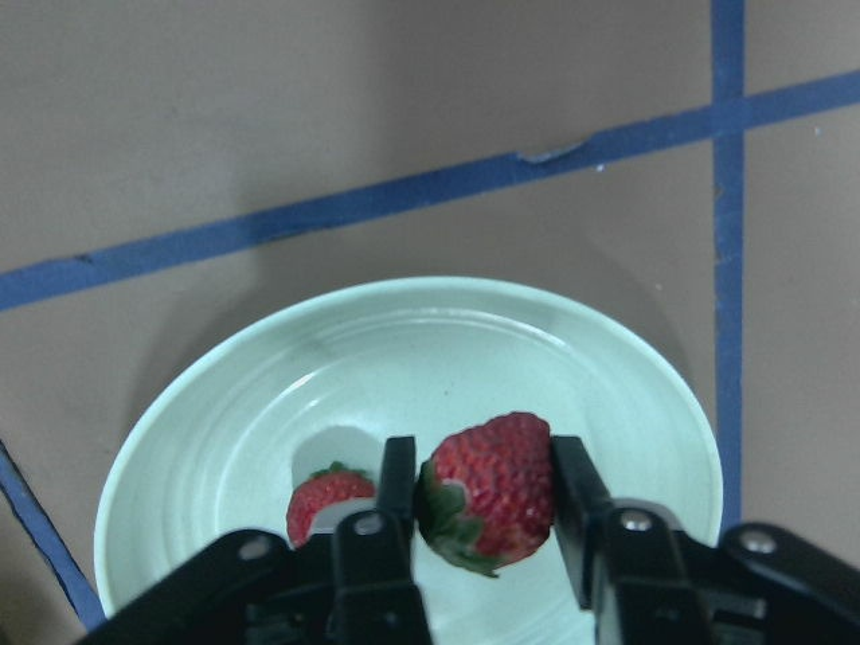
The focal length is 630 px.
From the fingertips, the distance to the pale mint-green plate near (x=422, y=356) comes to 44 mm.
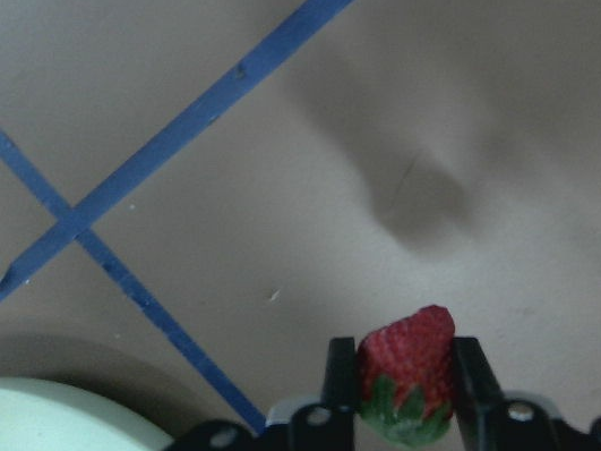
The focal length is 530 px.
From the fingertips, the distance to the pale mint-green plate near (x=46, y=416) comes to 184 mm.
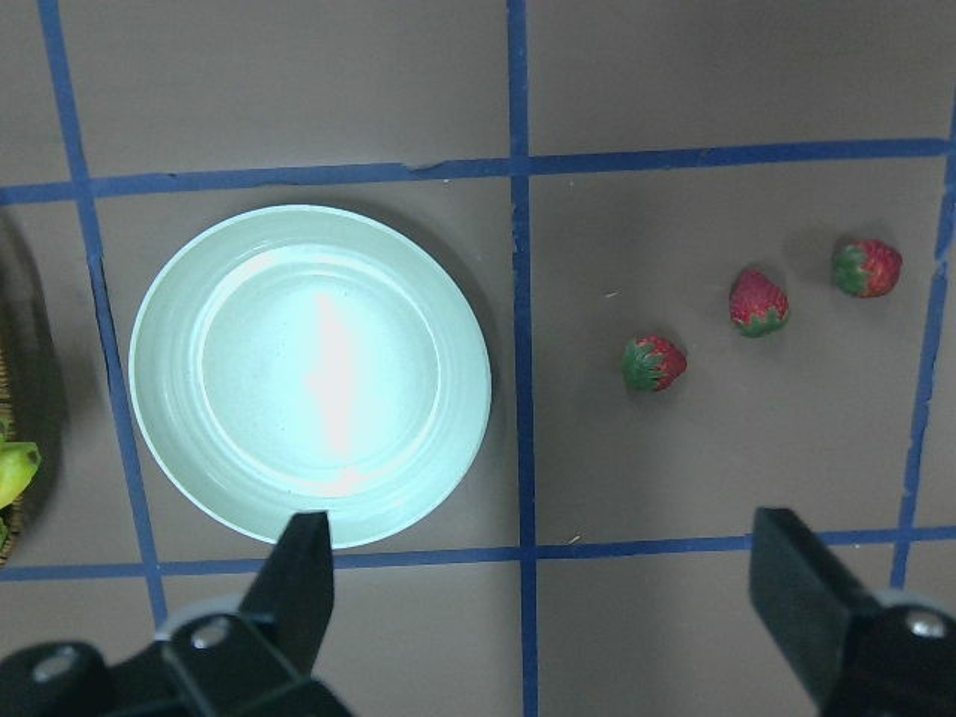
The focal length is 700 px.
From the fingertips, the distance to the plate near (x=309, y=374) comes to 270 mm.
